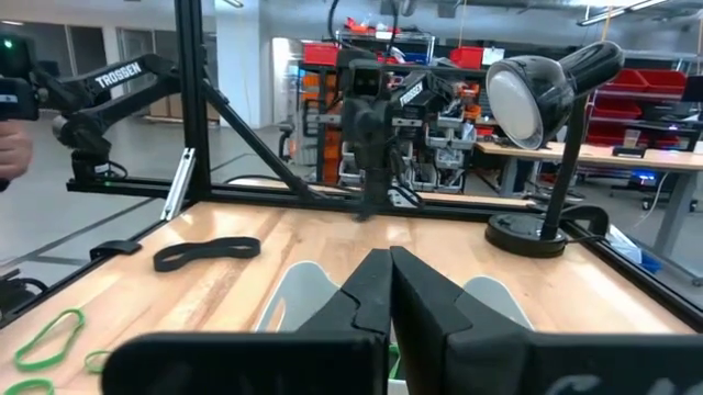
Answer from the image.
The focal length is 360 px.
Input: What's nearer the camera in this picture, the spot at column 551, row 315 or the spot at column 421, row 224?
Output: the spot at column 551, row 315
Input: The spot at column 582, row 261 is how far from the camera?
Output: 55.8 cm
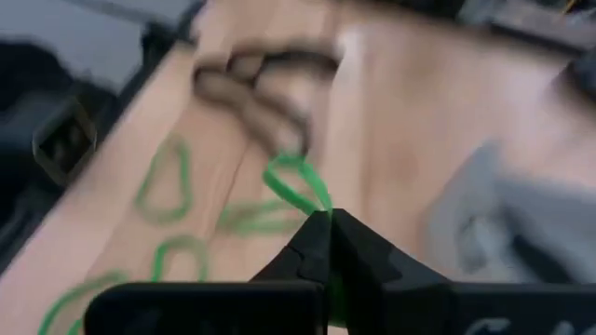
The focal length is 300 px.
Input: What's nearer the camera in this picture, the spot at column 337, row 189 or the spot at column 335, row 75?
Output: the spot at column 337, row 189
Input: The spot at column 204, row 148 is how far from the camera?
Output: 26.6 cm
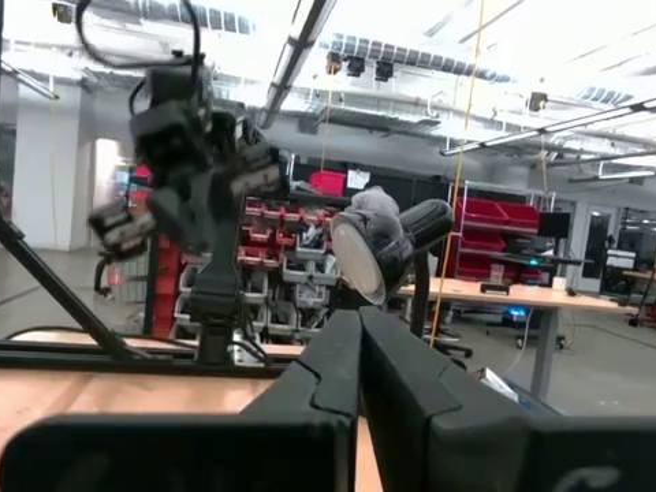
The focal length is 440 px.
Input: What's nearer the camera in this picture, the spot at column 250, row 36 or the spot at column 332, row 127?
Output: the spot at column 250, row 36
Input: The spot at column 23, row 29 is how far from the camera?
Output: 400.6 cm
